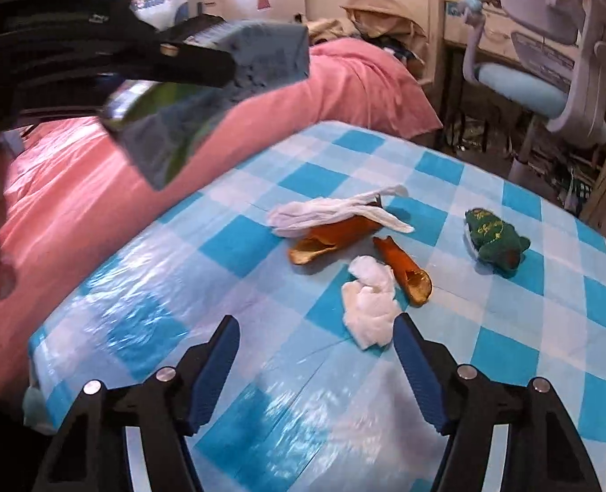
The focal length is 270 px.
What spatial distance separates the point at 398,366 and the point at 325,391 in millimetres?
47

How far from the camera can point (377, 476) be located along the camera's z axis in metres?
0.10

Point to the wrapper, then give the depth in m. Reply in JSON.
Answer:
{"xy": [268, 60], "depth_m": 0.124}

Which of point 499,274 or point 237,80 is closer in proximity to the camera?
point 237,80

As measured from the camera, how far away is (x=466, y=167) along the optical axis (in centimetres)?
29.8

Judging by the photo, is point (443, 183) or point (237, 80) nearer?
point (237, 80)

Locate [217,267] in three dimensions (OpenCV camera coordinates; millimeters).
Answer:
(-69, 17, 212)

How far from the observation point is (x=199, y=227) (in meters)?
0.25

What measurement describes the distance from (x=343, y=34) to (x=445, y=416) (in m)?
0.93

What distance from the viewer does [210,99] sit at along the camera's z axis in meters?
0.11

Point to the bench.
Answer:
(551, 321)

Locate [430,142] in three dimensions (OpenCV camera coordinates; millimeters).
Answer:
(600, -497, 1134)

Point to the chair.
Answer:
(551, 63)

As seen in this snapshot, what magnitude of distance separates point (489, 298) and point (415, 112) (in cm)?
60.1

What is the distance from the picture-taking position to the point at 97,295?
194mm

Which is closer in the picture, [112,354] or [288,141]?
[112,354]

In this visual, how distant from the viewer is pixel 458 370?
71 mm

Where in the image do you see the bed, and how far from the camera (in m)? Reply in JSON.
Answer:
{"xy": [360, 82], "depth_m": 0.485}

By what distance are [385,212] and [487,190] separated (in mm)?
176

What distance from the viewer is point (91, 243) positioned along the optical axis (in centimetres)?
21.7

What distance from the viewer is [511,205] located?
244mm
